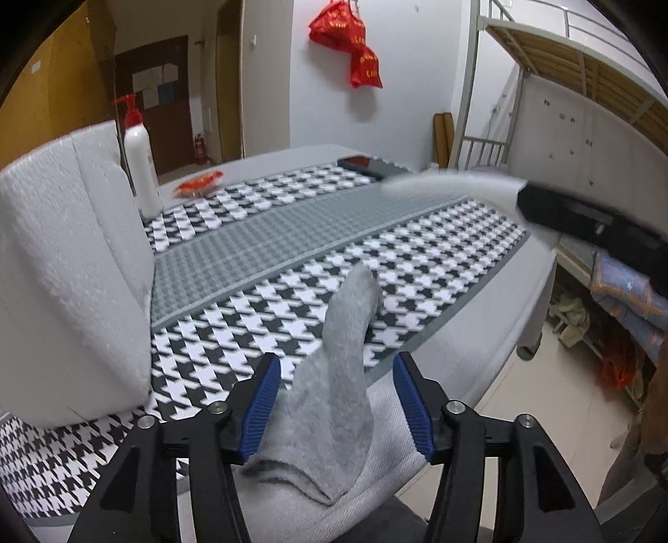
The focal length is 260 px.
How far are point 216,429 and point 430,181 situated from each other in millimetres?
143

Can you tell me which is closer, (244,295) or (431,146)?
(244,295)

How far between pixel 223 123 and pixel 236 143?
27.7 cm

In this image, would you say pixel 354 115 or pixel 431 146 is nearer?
pixel 354 115

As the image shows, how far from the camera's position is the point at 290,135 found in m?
1.208

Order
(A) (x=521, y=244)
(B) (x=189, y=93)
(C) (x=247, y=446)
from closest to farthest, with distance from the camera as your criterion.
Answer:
(C) (x=247, y=446)
(A) (x=521, y=244)
(B) (x=189, y=93)

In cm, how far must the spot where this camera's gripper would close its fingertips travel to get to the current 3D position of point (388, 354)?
5.5

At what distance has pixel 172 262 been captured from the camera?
23.4cm

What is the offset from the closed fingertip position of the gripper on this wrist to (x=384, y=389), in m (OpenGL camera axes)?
(0.031, -0.028, -0.022)

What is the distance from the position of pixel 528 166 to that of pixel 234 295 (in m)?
2.305

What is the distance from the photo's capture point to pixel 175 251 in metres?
0.248

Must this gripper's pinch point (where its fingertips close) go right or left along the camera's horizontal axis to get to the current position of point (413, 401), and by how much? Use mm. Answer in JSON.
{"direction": "right", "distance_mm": 29}

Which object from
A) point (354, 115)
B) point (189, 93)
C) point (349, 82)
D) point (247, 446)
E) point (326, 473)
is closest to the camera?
point (247, 446)

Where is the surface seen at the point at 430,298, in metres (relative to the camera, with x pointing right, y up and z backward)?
(0.082, -0.006, -0.213)

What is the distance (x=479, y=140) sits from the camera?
3.872 feet

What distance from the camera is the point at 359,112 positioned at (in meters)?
1.341

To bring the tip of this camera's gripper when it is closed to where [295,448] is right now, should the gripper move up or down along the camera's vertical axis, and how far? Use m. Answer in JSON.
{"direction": "down", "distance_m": 0.045}

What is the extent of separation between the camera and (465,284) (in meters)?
0.228

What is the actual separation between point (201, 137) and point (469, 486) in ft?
12.921

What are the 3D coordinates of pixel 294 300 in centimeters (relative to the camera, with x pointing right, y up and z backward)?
(-3.3, -0.7, -20.4)

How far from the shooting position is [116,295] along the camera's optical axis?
0.119m

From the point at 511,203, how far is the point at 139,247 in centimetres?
27.4

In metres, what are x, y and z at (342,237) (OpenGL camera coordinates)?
(0.008, 0.056, -0.271)

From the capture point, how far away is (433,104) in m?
1.625

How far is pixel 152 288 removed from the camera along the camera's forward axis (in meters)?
0.204

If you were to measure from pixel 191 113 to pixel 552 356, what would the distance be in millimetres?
4478

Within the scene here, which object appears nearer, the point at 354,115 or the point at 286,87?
the point at 286,87
